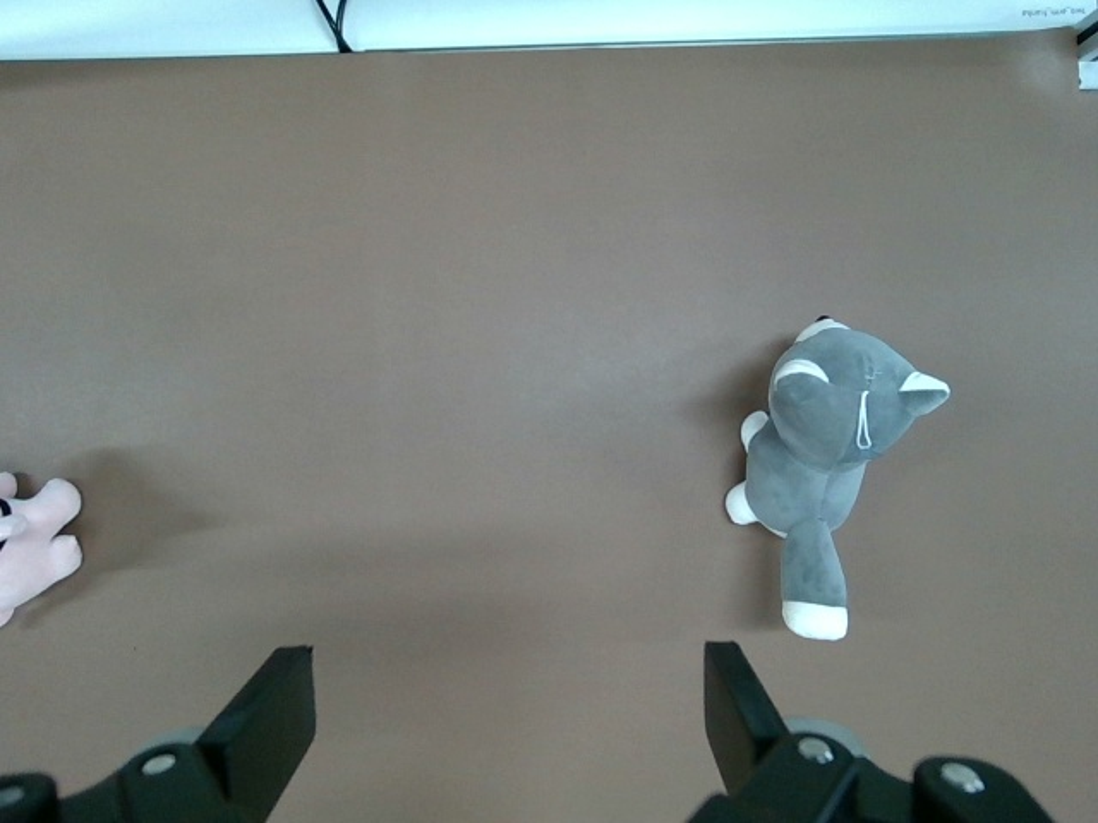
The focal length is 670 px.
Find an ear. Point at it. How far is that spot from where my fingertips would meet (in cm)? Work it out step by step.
Where the fingertips would meet: at (509, 655), depth ≈ 16.4 cm
Ear: at (923, 393), depth ≈ 51.2 cm
Ahead = object depth - fingertip depth = 51.2 - 16.4 = 34.8 cm
Right of the fingertips ≈ 29.8 cm
Down from the fingertips ≈ -7.6 cm
Straight-line distance = √(ahead² + right² + down²) = √(34.8² + 29.8² + (-7.6)²) = 46.4 cm
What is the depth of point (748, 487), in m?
0.625
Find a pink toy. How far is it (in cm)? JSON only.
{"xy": [40, 558], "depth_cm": 59.4}
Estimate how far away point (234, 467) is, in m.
0.645
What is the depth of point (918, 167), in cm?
67.5
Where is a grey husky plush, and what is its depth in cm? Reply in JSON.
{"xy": [848, 395], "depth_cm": 51.3}
